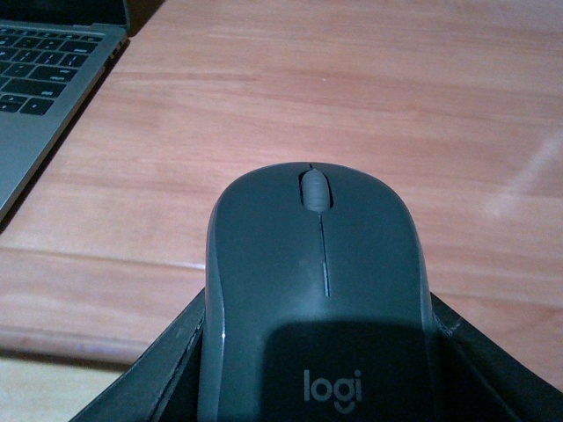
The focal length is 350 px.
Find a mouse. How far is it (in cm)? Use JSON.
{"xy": [319, 330], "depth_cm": 6.9}
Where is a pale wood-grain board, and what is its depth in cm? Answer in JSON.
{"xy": [435, 97], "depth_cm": 27.9}
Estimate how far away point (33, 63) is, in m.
0.271
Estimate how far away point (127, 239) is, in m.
0.189
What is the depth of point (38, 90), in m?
0.251
